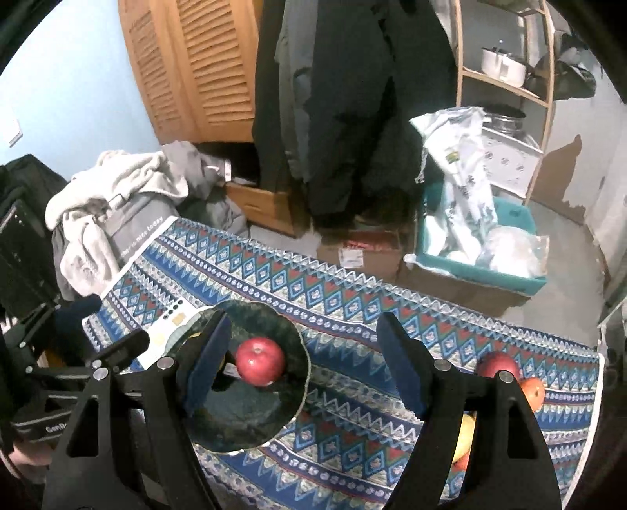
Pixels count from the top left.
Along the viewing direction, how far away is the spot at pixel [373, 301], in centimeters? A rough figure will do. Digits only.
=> 36
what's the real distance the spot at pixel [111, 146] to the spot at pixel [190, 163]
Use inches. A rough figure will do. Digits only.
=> 20
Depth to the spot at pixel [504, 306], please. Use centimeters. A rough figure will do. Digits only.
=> 44
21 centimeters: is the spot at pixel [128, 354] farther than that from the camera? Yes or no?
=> No.
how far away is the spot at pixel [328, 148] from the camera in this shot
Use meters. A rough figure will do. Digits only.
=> 0.48
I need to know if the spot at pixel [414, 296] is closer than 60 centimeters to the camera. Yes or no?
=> Yes.
